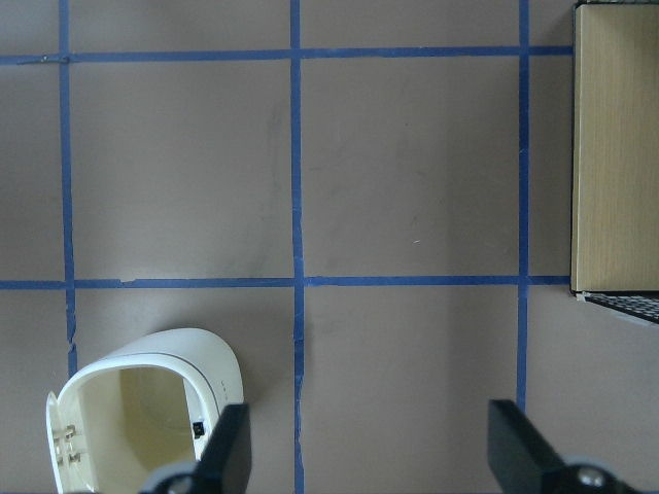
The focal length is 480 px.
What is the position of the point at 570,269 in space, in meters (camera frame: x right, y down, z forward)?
(0.247, 0.027, 0.500)

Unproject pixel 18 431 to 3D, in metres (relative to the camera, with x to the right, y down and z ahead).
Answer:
(-0.348, 0.206, 0.517)

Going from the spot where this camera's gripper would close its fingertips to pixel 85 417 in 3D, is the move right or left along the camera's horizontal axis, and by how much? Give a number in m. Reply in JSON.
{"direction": "left", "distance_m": 0.216}

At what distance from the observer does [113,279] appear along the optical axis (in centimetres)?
50.5

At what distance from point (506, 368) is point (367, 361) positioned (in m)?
0.15

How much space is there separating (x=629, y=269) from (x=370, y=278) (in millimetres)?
267

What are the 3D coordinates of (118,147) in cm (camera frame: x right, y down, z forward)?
(-22.6, -10.0, 49.6)

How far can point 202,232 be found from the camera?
50.2 centimetres

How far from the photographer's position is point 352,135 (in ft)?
1.62

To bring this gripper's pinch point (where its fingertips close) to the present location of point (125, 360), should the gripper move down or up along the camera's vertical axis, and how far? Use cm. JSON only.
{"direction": "down", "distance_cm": 3.1}

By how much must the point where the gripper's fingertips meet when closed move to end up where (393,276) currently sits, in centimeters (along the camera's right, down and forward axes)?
(5.1, -2.6, 34.3)

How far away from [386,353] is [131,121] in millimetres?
362

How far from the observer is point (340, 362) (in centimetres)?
50.9

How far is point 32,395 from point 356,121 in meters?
0.46

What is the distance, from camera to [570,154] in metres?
0.49

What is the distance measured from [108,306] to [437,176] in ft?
1.23

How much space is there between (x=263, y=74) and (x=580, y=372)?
459 mm

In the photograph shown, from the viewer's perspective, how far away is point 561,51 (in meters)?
0.49

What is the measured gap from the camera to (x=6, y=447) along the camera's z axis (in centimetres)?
51.8

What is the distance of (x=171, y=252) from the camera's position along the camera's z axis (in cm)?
50.3

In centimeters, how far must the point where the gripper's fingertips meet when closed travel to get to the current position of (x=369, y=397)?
36.8

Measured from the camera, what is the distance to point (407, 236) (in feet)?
1.64
